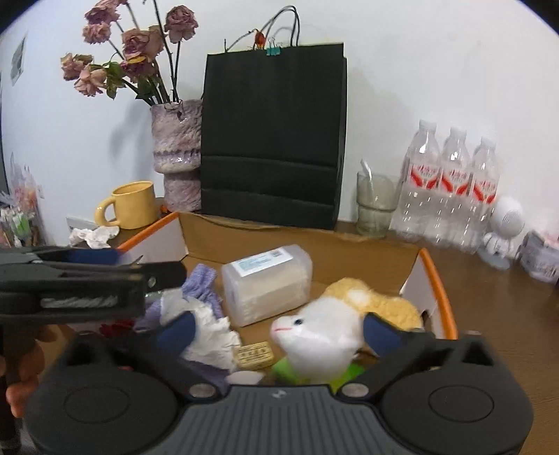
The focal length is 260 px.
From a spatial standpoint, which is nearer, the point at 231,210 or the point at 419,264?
the point at 419,264

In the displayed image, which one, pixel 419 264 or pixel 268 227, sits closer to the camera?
pixel 419 264

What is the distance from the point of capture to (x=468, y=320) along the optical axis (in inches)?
10.23

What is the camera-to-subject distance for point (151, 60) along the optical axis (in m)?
0.314

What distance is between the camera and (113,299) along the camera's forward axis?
9.8 cm

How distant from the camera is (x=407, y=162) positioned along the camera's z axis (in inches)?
15.93

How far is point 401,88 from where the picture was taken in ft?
1.205

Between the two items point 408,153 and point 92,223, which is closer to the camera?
point 408,153

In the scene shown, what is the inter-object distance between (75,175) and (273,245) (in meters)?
1.007

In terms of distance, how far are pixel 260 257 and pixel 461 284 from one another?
0.313 metres

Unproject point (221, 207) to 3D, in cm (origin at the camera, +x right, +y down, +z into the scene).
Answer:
(-11.2, -8.4, 47.4)

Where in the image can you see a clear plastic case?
(267,284)

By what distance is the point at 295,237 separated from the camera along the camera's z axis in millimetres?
309

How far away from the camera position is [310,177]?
0.396 meters

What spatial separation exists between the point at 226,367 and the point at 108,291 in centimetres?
13.2

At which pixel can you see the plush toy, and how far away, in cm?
(321, 336), 16.6 cm

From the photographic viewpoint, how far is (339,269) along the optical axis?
31.2 centimetres

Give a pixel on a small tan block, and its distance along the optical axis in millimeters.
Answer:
(254, 354), 214 millimeters

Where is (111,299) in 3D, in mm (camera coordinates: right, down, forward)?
(-76, 21, 97)

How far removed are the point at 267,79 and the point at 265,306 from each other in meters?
0.346
